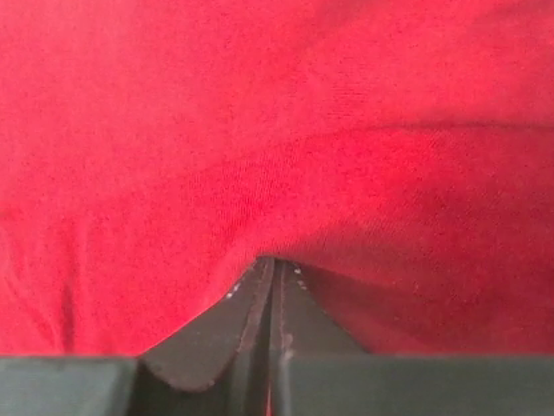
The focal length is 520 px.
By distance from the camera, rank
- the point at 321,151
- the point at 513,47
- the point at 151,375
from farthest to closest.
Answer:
1. the point at 321,151
2. the point at 513,47
3. the point at 151,375

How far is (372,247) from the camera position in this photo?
13.2cm

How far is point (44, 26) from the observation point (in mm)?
173

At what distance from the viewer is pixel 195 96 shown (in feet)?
0.502

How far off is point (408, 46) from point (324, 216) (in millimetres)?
47

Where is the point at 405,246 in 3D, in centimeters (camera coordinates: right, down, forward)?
(3.2, 1.0, 13.0)

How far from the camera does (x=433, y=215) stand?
127mm

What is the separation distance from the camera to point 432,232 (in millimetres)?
128

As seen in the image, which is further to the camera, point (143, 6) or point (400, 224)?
point (143, 6)

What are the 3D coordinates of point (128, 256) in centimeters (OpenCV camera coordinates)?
(-5.0, 1.6, 17.6)

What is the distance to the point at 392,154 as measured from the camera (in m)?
0.131

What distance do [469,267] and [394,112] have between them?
4.3cm

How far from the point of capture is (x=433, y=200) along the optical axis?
0.418 feet

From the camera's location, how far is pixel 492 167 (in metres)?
0.123

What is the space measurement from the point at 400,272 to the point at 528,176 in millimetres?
39

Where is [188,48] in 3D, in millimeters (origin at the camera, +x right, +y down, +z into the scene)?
(-25, -45, 150)

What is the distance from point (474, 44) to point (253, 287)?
0.077m

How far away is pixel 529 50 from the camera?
0.117m

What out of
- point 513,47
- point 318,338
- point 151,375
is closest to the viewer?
point 151,375

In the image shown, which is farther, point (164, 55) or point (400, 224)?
point (164, 55)

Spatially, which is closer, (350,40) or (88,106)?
(350,40)

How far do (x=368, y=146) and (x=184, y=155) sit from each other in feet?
0.190

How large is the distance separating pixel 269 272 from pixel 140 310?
0.215ft
